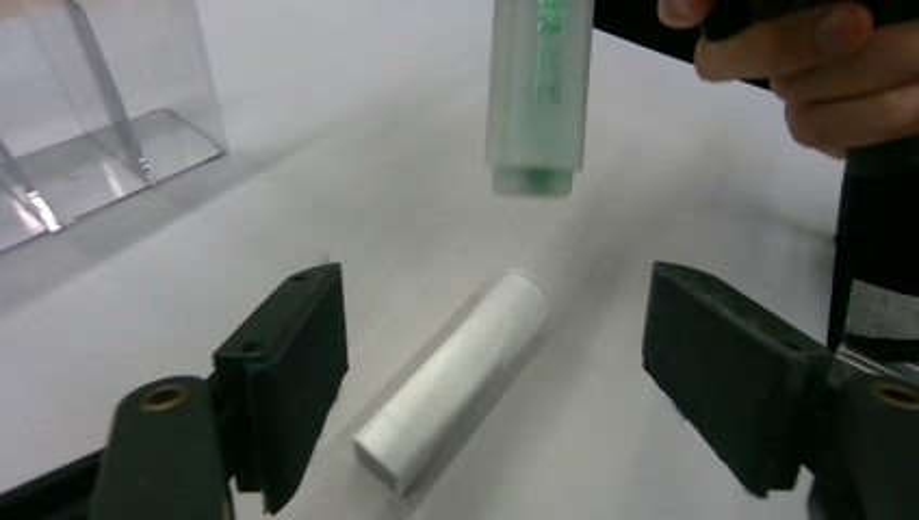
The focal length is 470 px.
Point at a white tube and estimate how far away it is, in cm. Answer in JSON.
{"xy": [397, 440], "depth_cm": 13.9}
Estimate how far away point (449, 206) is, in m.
0.245
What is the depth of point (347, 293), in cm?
19.8
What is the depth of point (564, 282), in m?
0.221
